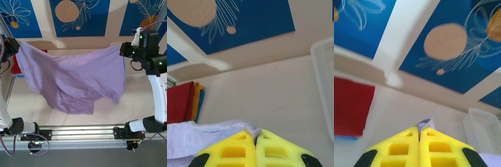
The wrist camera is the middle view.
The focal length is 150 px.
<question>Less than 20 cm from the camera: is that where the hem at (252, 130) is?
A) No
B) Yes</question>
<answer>B) Yes</answer>
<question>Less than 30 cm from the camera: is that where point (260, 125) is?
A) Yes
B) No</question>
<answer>B) No</answer>
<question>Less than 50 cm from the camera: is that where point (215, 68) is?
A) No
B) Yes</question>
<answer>A) No</answer>
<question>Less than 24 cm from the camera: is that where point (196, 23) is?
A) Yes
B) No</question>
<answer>B) No</answer>
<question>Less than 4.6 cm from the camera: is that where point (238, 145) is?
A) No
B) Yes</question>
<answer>A) No</answer>
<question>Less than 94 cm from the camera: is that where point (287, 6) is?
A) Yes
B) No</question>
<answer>A) Yes</answer>
